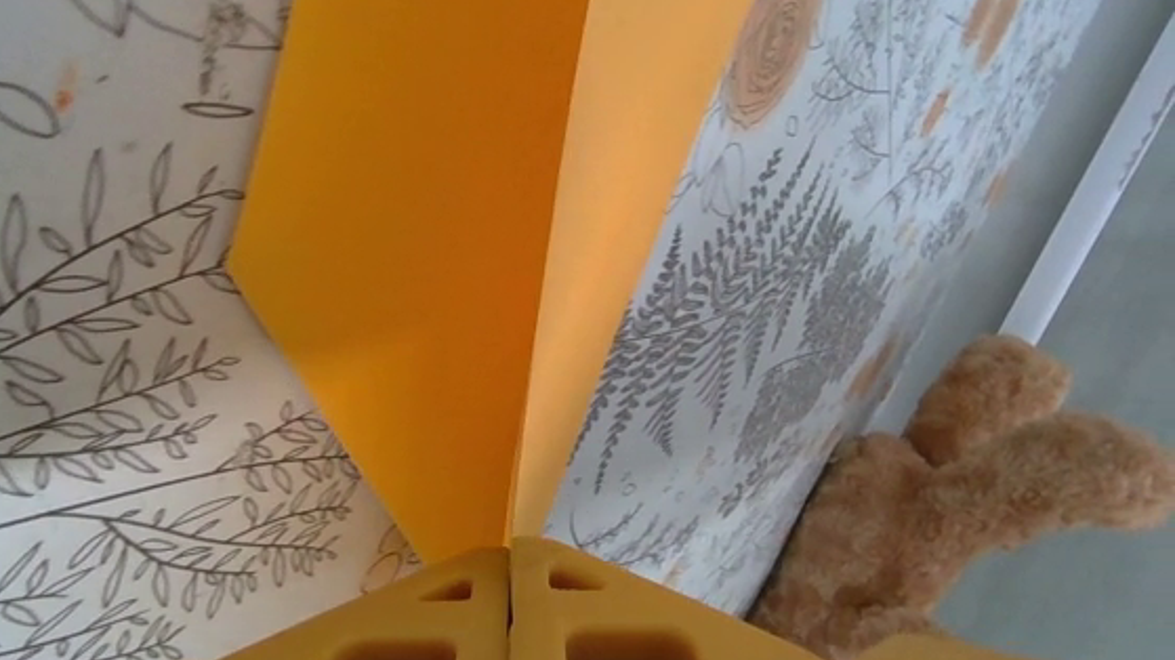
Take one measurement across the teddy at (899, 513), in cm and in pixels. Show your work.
Actual size ≈ 20.4 cm
Edge pixels: (773, 574), (1100, 416)
Size in pixels = √((1100 - 773)² + (574 - 416)²) = 363 px
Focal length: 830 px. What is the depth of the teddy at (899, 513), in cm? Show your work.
Distance from the camera = focal length × actual size / size in pixels = 830 × 20.4 / 363 = 46.6 cm
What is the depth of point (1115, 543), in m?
0.589
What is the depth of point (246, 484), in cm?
11.3
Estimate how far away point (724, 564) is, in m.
0.398
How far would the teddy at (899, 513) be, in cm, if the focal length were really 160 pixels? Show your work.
Distance from the camera = focal length × actual size / size in pixels = 160 × 20.4 / 363 = 9.0 cm
